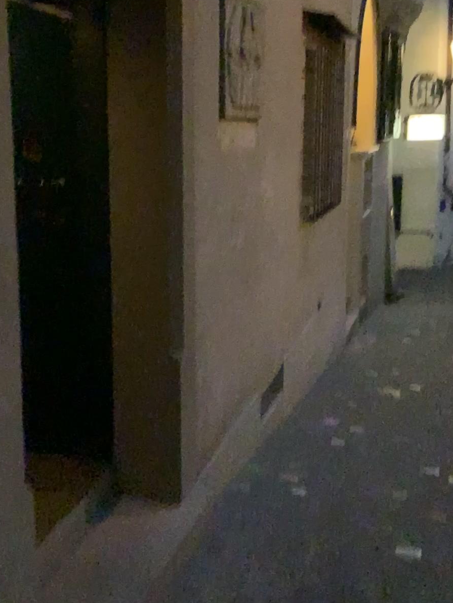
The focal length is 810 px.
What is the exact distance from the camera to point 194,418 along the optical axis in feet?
11.5

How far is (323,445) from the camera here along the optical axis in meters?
5.07

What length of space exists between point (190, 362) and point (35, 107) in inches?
48.2

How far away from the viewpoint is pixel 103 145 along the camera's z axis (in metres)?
3.12

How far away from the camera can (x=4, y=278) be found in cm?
186

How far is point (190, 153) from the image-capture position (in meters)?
3.26

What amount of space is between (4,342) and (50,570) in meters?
1.34

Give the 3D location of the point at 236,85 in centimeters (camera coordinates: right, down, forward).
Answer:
(5, -104, 384)

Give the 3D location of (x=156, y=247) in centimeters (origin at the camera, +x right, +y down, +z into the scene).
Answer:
(-28, -21, 322)

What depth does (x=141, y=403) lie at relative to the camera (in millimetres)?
3329

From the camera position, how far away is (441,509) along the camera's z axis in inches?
163

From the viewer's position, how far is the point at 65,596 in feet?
9.21

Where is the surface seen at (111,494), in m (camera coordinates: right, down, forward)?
(-0.48, 0.79, 3.37)

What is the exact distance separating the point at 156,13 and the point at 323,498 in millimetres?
2517

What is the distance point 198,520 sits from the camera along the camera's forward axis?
347 cm
